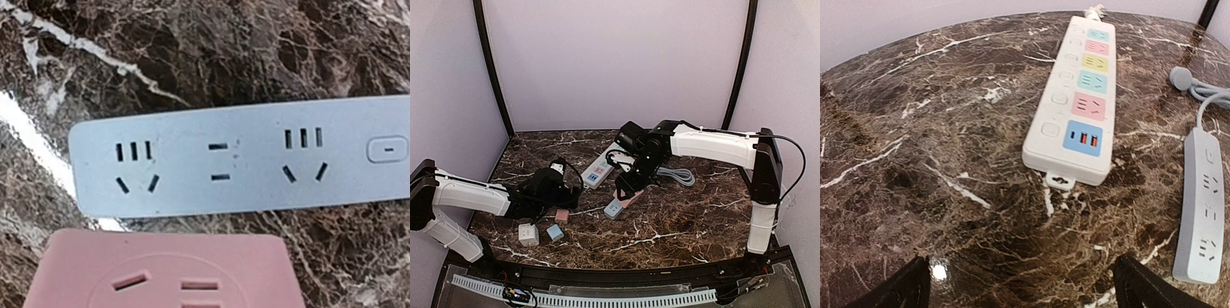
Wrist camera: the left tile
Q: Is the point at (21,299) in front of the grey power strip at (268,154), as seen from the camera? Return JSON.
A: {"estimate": false}
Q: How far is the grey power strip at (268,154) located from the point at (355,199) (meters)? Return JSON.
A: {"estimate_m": 0.042}
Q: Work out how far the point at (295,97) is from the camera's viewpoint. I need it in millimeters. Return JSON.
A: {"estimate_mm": 187}
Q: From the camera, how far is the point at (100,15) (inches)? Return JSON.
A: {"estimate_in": 7.4}
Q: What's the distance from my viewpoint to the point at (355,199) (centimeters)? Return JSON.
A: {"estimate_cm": 16.3}
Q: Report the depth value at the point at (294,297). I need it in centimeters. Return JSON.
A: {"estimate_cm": 8.4}
